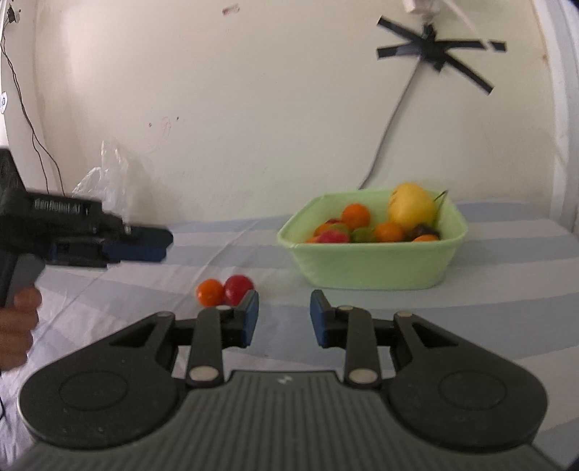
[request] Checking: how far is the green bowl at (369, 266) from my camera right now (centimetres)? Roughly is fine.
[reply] 21cm
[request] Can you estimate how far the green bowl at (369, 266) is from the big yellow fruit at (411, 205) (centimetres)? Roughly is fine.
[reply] 11cm
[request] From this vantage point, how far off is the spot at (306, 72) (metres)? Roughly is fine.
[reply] 0.37m
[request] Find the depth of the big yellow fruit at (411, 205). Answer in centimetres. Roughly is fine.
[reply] 27cm
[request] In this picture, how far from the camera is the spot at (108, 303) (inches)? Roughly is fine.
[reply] 11in
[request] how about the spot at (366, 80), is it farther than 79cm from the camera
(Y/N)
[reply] N
